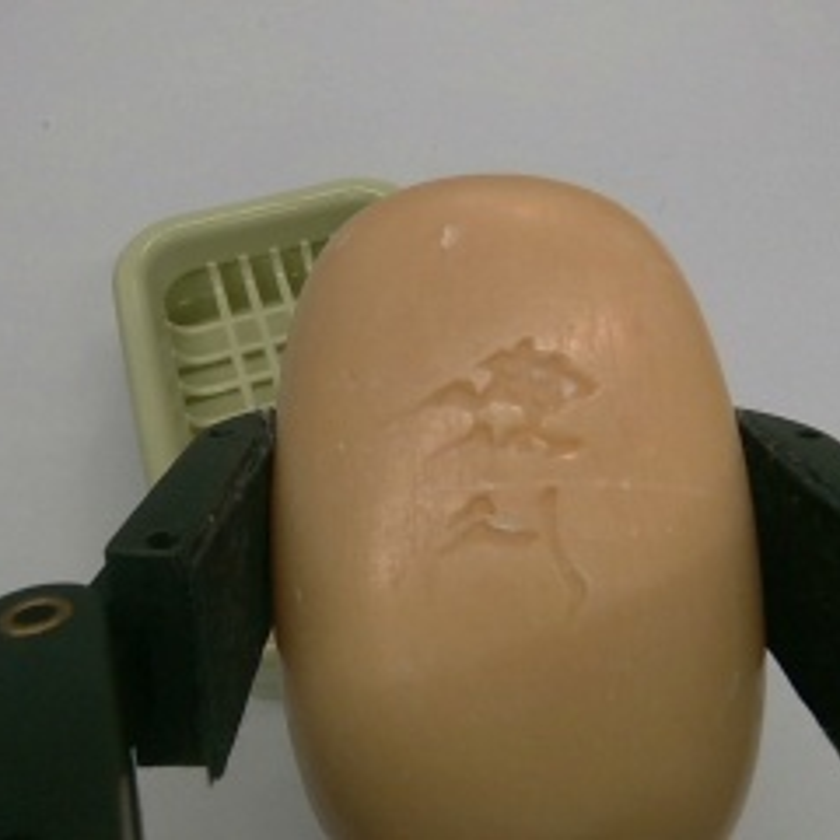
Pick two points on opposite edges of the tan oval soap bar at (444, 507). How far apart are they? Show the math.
Actual span ~ 5.0 cm
Edge pixels: (278, 507), (747, 507)
Apparent span = 747 - 278 = 469 px
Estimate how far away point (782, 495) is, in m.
0.082
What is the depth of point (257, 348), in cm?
20.1
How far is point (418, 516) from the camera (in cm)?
7.5
